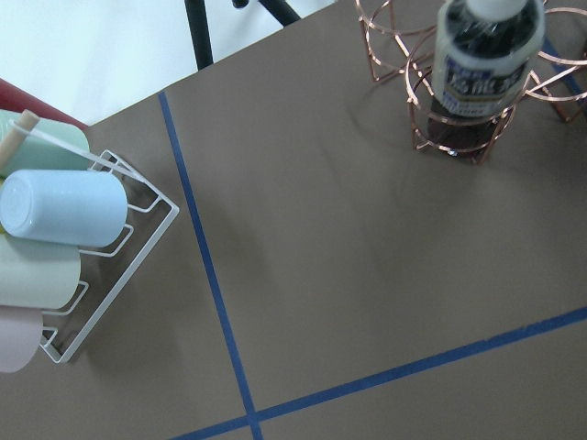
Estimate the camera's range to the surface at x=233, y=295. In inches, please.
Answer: ~17.1 inches.
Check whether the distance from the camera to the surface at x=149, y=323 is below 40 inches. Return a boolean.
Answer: True
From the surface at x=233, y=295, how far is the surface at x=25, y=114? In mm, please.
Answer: ~240 millimetres.
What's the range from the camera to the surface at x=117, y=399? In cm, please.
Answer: ~45.0 centimetres.
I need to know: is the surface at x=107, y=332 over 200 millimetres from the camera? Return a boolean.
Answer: True
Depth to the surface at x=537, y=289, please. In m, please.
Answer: ~0.366 metres.
